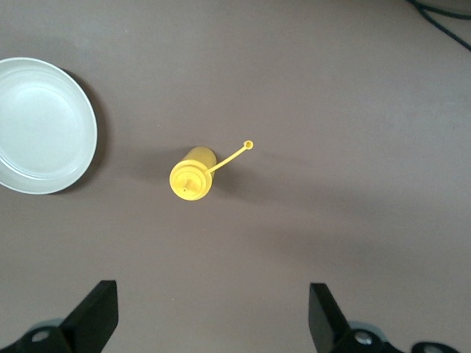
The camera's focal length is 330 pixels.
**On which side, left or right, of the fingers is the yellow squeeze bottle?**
left

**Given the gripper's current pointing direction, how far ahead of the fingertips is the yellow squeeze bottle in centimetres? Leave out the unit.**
20.8

